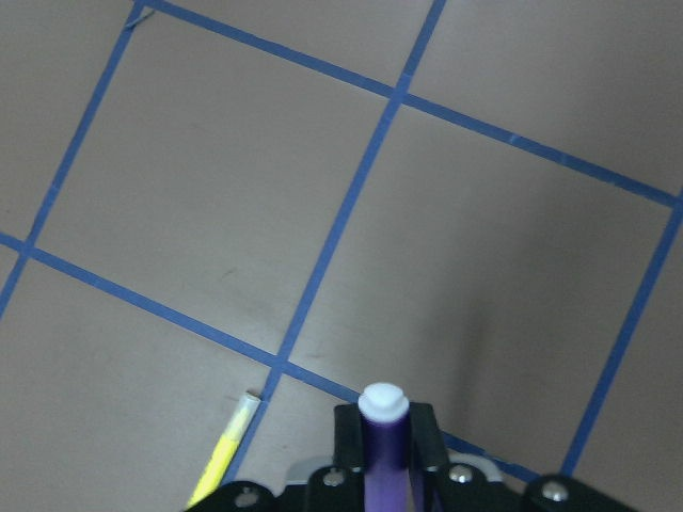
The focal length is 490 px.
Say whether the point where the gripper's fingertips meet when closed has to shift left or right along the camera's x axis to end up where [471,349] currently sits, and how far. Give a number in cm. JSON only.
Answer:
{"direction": "right", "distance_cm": 8.7}

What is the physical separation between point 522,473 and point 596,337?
11.9 cm

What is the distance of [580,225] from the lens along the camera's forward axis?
0.387m

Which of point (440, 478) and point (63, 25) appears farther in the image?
point (63, 25)

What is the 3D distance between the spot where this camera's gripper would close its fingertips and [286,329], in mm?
249

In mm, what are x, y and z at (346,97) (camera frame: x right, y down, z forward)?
(2, -132, 408)

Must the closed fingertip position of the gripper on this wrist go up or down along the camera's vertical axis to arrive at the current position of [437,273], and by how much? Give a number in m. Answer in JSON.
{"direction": "up", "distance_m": 0.045}

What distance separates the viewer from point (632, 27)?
1.290ft

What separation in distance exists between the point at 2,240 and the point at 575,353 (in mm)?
483

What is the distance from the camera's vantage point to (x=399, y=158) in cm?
40.2

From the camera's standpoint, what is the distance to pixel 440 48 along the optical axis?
0.405 m

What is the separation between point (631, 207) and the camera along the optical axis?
0.385 meters

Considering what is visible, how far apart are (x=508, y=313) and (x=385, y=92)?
20.4 centimetres

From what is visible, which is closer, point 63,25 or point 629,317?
point 629,317

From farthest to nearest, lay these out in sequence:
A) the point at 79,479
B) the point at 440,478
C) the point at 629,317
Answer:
the point at 79,479 → the point at 629,317 → the point at 440,478

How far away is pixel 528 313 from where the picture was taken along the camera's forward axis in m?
0.387

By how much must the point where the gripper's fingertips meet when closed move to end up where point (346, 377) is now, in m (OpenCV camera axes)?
(-0.011, 0.038, 0.235)

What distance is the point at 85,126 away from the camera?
0.426 m

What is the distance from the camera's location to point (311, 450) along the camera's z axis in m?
0.394

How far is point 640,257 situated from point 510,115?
0.491ft

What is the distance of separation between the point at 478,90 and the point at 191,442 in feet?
1.209

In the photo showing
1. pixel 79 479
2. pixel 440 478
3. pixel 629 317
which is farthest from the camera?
pixel 79 479

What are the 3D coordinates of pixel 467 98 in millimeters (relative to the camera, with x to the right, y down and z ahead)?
(100, -129, 400)

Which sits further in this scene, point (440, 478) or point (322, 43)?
point (322, 43)

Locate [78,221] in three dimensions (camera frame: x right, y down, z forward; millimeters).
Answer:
(-226, -31, 420)

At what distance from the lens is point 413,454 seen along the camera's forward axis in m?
0.132

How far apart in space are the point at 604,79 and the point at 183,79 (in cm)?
34.5
